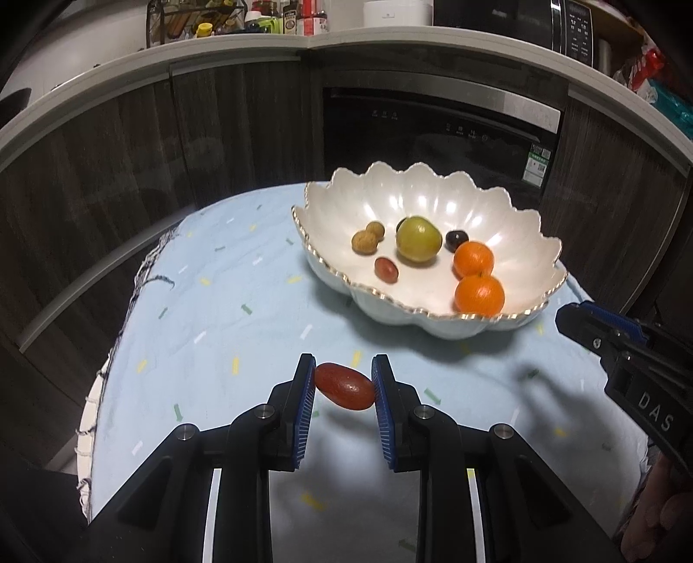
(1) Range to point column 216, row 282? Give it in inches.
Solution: about 10 inches
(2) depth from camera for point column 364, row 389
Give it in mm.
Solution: about 110 millimeters
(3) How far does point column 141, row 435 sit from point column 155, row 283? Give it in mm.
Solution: about 179 millimeters
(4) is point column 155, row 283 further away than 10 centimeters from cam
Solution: yes
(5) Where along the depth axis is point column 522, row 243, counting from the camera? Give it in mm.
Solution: about 261 millimeters
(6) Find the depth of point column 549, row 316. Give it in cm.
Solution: about 22 centimeters
